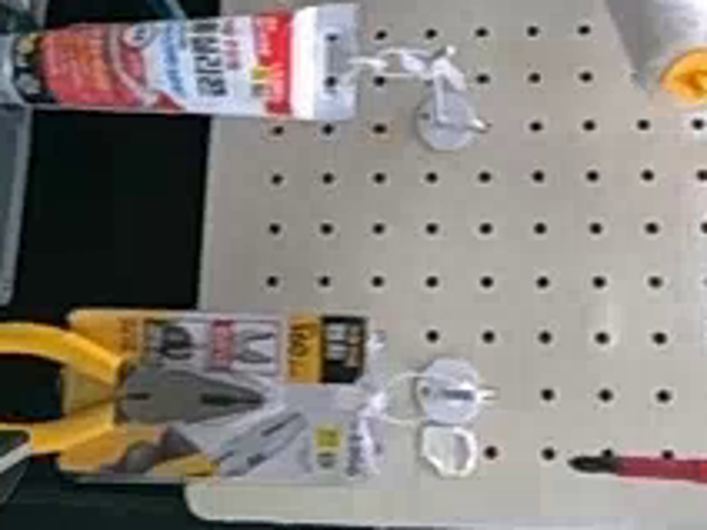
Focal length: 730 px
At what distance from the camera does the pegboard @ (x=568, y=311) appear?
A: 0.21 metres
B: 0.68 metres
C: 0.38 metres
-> C
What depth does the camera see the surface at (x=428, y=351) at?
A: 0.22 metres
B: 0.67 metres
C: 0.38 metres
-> C
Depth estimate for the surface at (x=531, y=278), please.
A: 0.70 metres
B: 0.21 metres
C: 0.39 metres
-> C
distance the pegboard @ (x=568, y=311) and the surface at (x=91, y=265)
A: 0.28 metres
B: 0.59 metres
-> A
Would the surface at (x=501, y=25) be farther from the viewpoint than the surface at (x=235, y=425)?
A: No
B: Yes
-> B
